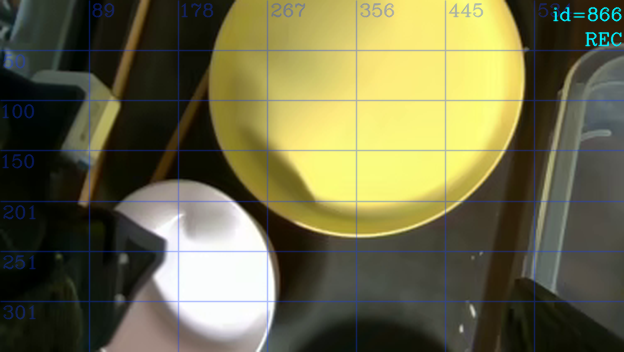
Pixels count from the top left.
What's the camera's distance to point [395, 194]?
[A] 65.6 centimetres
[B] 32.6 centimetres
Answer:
[B]
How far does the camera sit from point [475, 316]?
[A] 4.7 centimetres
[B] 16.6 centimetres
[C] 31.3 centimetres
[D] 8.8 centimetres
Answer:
[C]
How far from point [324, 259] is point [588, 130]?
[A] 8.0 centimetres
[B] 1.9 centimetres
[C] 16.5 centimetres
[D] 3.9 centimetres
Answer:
[C]
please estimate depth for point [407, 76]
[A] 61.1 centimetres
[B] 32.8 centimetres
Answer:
[B]
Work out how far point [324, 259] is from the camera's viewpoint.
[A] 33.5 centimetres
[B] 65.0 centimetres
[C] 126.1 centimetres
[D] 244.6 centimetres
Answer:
[A]
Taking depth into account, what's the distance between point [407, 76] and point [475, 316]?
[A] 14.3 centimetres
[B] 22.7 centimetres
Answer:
[A]
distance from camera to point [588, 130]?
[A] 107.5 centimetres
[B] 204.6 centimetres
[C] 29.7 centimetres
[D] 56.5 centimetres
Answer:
[C]
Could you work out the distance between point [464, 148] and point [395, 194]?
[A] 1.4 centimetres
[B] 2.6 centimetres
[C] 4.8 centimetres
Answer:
[C]
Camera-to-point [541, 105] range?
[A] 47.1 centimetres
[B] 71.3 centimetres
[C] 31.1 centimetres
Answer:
[C]
